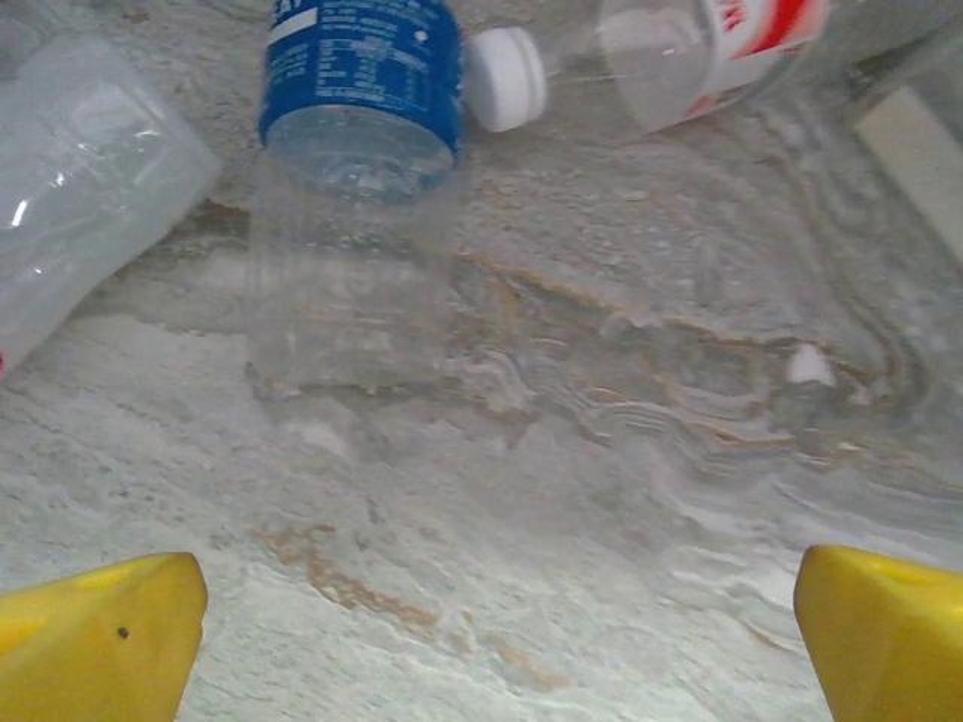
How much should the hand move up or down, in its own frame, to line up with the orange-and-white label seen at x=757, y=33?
It's 8.7 centimetres up in the gripper's frame.
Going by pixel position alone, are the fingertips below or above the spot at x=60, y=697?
The fingertips appear above the spot at x=60, y=697 in the picture.
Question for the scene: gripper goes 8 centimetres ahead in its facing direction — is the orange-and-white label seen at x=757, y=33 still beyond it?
Yes.
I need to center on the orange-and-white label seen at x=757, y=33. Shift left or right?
Should be right.
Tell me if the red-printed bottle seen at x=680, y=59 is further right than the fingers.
Yes.
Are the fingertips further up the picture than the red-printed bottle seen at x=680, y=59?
No.
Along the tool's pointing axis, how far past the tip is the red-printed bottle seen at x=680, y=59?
Estimated 15.7 centimetres.
